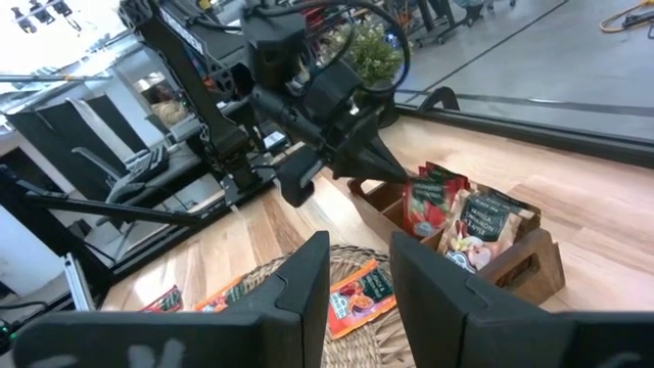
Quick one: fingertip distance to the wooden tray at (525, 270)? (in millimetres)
189
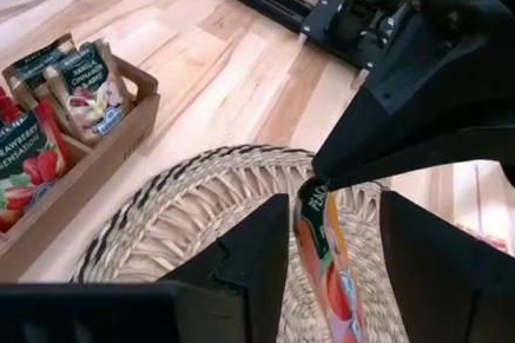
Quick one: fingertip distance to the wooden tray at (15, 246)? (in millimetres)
219
